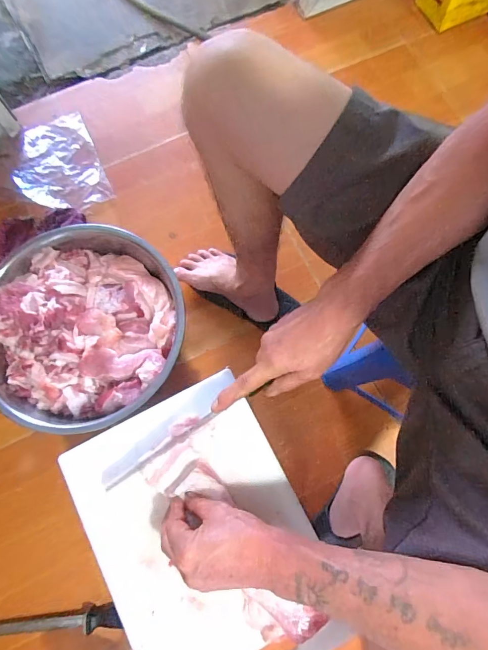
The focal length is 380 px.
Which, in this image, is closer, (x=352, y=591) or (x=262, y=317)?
(x=352, y=591)

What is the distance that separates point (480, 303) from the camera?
337mm

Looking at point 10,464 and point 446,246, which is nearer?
point 446,246

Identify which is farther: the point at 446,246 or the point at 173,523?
the point at 173,523

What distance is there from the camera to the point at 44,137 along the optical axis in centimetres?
90.0

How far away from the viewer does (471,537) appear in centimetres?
34.6

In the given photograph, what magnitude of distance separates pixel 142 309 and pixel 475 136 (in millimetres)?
565

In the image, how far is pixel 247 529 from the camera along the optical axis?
0.38m

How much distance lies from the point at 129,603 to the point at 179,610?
0.195ft

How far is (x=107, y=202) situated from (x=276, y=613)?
0.82 metres

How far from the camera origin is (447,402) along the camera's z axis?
39.4cm

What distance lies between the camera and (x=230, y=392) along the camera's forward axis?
16.74 inches

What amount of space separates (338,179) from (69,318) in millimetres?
524

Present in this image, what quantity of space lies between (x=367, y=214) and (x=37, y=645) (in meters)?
0.86

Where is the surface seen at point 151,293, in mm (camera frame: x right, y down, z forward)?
(-169, -58, 705)

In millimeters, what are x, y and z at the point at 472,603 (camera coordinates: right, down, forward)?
(161, 196, 266)

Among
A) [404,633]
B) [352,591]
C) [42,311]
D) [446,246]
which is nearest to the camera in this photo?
[404,633]

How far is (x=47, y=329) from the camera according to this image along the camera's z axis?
0.66 metres

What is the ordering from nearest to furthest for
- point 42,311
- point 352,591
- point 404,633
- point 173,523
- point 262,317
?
point 404,633 < point 352,591 < point 173,523 < point 42,311 < point 262,317

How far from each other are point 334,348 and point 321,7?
99.4cm

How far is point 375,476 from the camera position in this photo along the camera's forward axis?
63.6cm

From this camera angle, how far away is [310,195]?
421 millimetres

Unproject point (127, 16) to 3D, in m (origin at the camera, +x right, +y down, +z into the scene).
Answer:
(-0.295, -0.778, 0.985)
